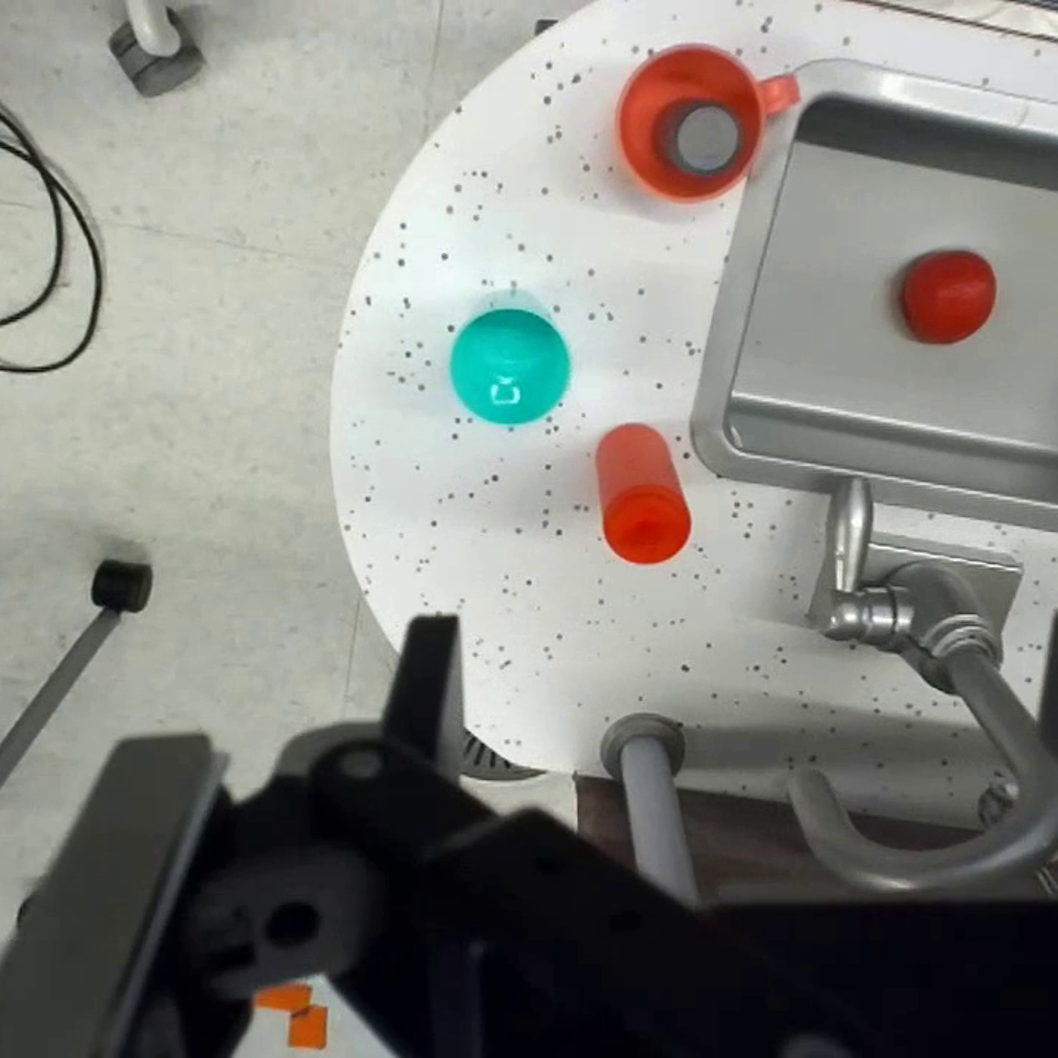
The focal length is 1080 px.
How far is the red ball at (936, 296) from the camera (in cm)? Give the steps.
True span ≈ 4.4 cm
Edge pixels: (900, 296), (994, 296)
Span in pixels = 994 - 900 = 94 px
Distance = focal length · true span / span in pixels = 1080 · 4.4 / 94 = 50.6 cm
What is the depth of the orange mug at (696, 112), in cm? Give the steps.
True span ≈ 5.6 cm
Edge pixels: (644, 184), (735, 59)
Span in pixels = √((735 - 644)² + (184 - 59)²) = 155 px
Distance = focal length · true span / span in pixels = 1080 · 5.6 / 155 = 39.0 cm
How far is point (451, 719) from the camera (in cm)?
13.6
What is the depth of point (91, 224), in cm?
100.8
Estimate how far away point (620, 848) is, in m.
0.52
